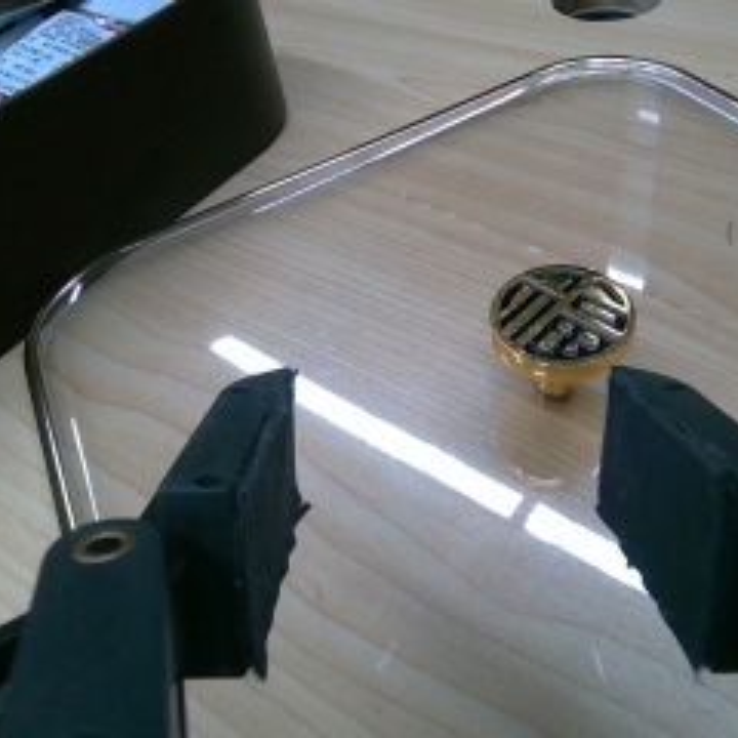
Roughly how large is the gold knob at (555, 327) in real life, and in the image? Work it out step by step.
Physical span: about 3.4 cm
Edge pixels: (502, 356), (627, 289)
Span in pixels = sqrt((627 - 502)^2 + (356 - 289)^2) = 142 px
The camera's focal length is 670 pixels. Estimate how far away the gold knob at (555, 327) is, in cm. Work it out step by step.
Distance from the camera = focal length * physical span / span in pixels = 670 * 3.4 / 142 = 16.0 cm
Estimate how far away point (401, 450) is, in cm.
16.9
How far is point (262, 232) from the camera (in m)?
0.233
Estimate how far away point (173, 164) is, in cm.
23.3
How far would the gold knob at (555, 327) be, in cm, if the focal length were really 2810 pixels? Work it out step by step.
Distance from the camera = focal length * physical span / span in pixels = 2810 * 3.4 / 142 = 67.3 cm
